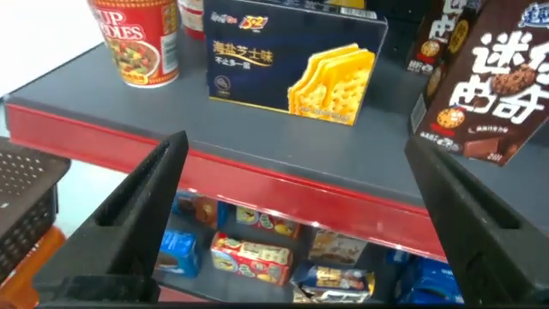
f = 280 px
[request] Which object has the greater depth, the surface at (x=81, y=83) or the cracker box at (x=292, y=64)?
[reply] The surface at (x=81, y=83).
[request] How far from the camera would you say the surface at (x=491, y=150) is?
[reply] Approximately 267 millimetres.
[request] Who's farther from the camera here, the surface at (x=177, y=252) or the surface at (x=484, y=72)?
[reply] The surface at (x=177, y=252).
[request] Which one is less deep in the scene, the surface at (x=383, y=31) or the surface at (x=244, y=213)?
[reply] The surface at (x=383, y=31).
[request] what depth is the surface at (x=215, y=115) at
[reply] Approximately 290 millimetres.
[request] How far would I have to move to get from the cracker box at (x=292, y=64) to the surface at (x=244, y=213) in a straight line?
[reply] Approximately 466 millimetres.
